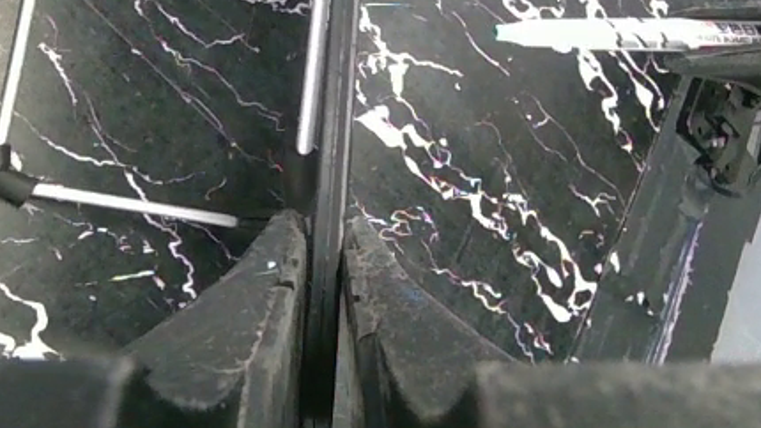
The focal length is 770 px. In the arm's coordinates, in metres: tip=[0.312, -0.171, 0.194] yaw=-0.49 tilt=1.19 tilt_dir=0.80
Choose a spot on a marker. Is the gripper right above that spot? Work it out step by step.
Marker: at (593, 32)
Spot straight below the gripper: (55, 266)
Error right in the picture ≈ 0.109 m
Error up in the picture ≈ 0.067 m
Picture right, in the arm's axes = (cos(yaw), sin(yaw)) = (cos(-0.49), sin(-0.49)) = (0.882, -0.471)
Picture up, in the arm's axes = (-sin(yaw), cos(yaw)) = (0.471, 0.882)
Move = error right * picture right + error up * picture up = 0.109 * (0.882, -0.471) + 0.067 * (0.471, 0.882) = (0.128, 0.008) m
New position = tip + move = (0.312, -0.171) + (0.128, 0.008) = (0.440, -0.163) m
Length of the move = sqrt(0.128^2 + 0.008^2) = 0.128 m
Lined up (within 0.02 m)? 0.128 >= 0.02, so no
